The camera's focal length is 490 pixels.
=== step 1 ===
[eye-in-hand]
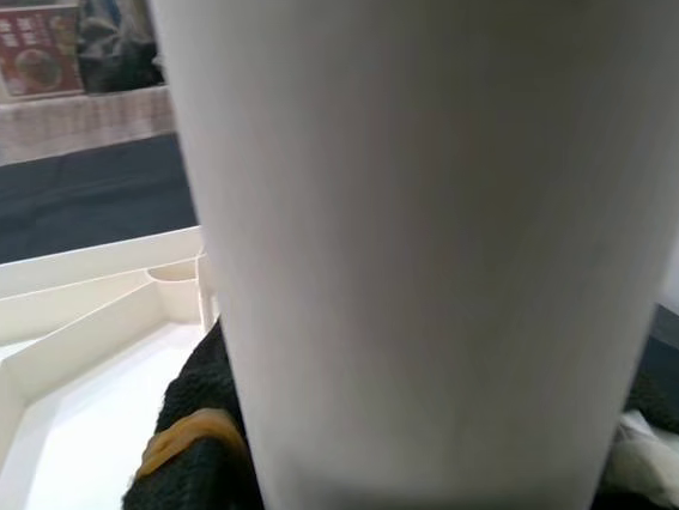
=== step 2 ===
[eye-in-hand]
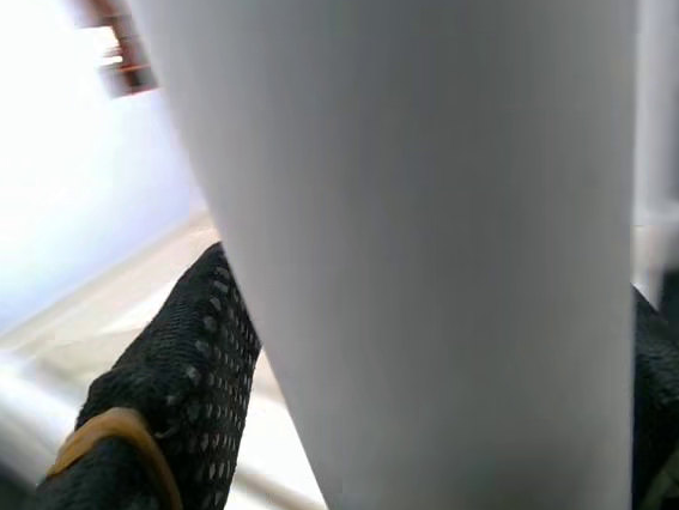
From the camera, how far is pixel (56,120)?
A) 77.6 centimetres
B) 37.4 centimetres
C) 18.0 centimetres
A
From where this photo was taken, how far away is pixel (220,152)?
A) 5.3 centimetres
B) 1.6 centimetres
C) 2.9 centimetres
A
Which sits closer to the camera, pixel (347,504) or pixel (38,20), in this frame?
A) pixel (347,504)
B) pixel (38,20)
A
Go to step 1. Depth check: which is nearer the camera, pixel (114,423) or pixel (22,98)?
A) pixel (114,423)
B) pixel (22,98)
A
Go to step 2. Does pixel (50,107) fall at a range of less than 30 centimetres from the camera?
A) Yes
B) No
B
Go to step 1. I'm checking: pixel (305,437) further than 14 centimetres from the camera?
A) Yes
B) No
B
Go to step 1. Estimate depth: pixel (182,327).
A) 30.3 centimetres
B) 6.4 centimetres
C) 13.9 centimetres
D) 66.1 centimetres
A
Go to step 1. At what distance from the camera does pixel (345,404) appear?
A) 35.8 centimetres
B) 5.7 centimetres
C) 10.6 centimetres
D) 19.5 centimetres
B
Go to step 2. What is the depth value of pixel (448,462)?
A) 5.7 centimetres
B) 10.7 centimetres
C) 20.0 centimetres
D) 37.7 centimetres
A
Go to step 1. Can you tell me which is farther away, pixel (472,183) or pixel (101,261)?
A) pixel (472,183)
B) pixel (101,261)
B
